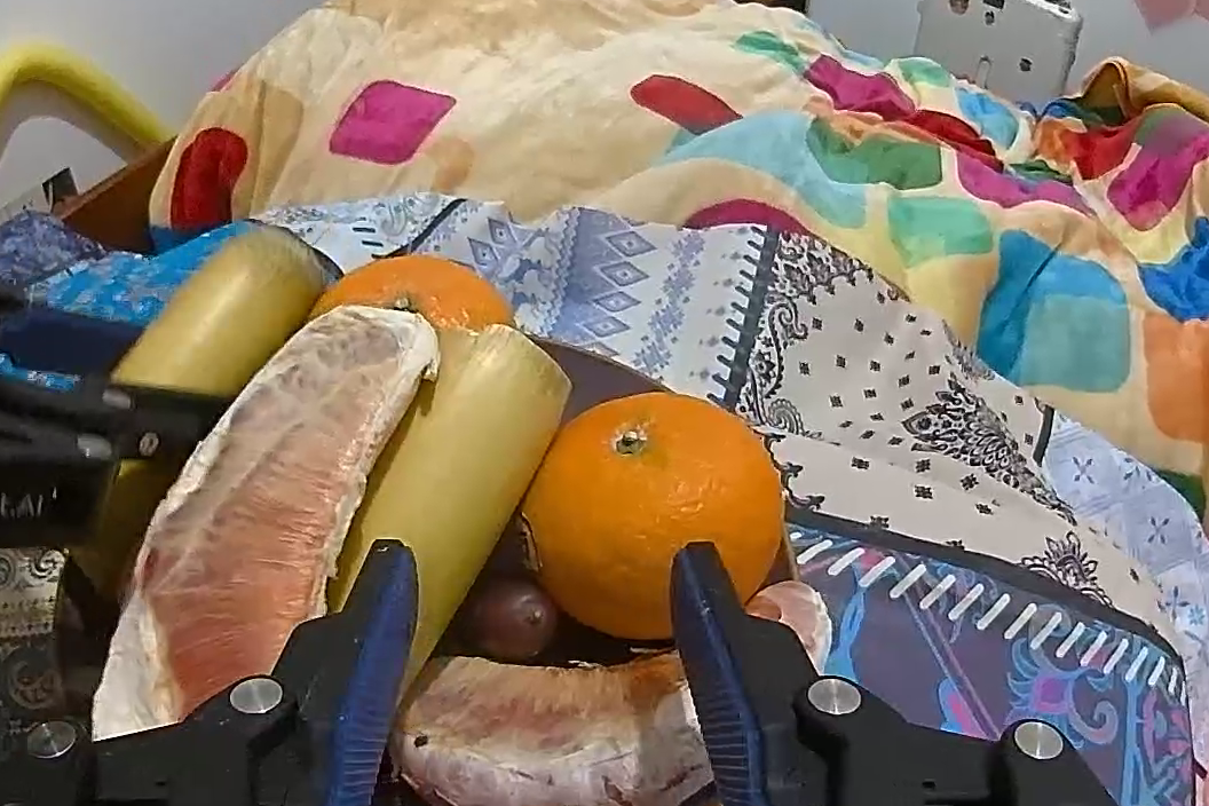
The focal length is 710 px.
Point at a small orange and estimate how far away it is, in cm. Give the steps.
Position in the image: (645, 477)
Edge pixels: (536, 569), (768, 453)
Span in the image = √((768 - 536)² + (569 - 453)²) = 259 px
Actual span ≈ 5.9 cm
Depth = focal length · actual span / span in the image = 710 · 5.9 / 259 = 16.2 cm
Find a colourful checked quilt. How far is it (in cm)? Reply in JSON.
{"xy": [1121, 254], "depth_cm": 41.5}
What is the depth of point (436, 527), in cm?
14.0
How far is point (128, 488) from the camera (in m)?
0.152
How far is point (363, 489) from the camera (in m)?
0.128
